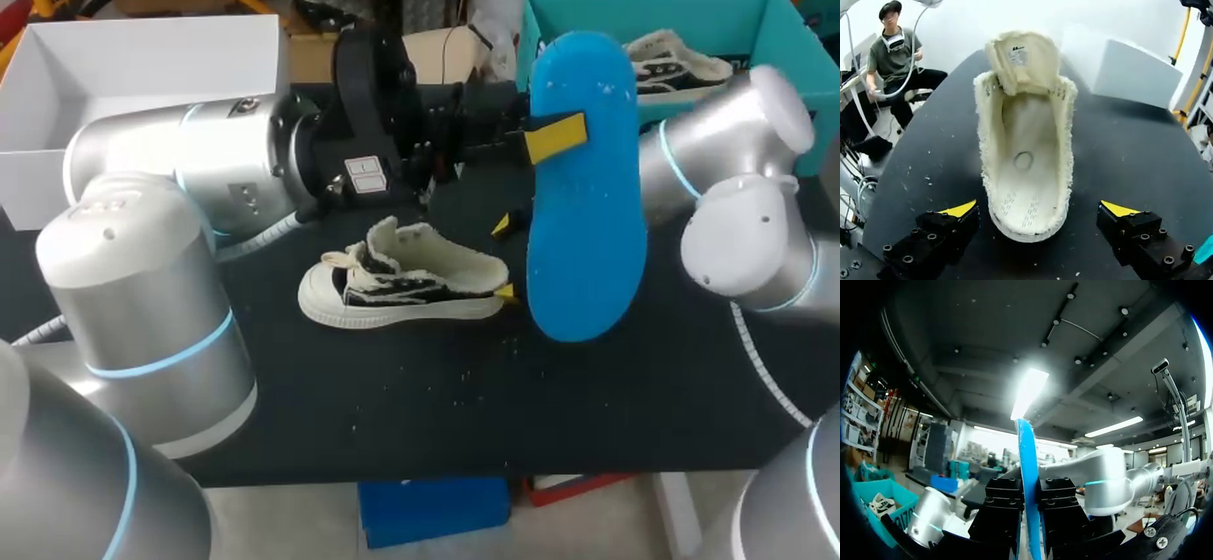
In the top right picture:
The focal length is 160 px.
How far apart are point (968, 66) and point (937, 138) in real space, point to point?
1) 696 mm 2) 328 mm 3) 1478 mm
2) 328 mm
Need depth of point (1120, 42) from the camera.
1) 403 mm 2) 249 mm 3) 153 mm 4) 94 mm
2) 249 mm
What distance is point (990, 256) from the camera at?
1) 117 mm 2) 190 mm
1) 117 mm
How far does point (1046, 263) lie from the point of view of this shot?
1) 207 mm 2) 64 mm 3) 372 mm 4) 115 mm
4) 115 mm
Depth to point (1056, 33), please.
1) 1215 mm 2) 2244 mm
1) 1215 mm
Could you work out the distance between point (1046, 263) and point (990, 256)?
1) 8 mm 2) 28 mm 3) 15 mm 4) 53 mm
4) 53 mm
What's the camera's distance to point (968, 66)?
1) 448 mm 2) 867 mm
1) 448 mm
